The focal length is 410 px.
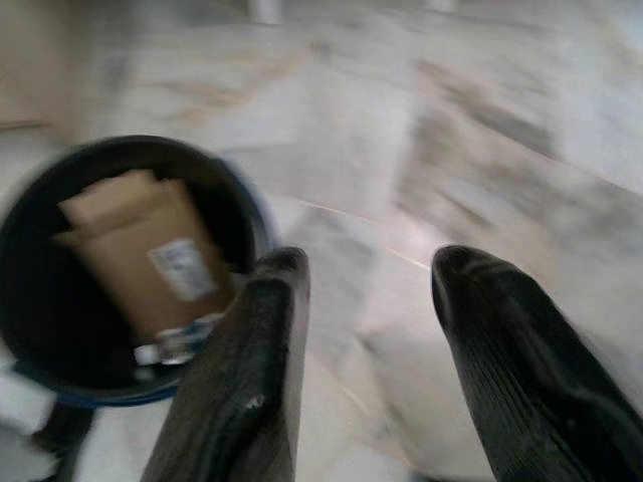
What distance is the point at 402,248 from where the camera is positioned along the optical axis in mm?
761

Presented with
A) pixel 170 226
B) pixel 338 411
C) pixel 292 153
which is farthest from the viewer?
pixel 292 153

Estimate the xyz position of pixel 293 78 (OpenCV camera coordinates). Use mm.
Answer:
(-59, -322, 851)

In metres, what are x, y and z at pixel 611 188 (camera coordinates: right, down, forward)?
(0.598, -0.092, 0.839)

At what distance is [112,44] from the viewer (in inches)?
33.49

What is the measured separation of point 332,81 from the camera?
2.805 ft

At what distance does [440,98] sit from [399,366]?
55.0cm

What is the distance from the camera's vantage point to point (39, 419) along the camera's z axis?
626 millimetres

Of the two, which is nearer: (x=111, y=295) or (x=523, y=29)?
(x=111, y=295)

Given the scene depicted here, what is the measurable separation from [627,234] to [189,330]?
85.5cm

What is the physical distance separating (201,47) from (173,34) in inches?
2.69

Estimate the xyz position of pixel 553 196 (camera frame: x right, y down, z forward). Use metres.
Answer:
(0.470, -0.075, 0.826)

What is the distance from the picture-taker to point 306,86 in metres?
0.848

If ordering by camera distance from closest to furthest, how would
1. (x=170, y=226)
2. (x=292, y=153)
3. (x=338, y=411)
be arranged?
(x=170, y=226) → (x=338, y=411) → (x=292, y=153)

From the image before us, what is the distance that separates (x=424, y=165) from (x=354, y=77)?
239 millimetres

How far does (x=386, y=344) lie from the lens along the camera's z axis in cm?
69.9

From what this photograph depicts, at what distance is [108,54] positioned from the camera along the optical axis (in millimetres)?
844

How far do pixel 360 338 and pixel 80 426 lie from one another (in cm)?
45.4

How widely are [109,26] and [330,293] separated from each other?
0.730 metres

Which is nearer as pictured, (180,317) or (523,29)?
(180,317)

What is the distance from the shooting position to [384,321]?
2.332 ft

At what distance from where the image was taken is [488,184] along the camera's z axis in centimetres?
82.0

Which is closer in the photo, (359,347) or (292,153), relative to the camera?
(359,347)
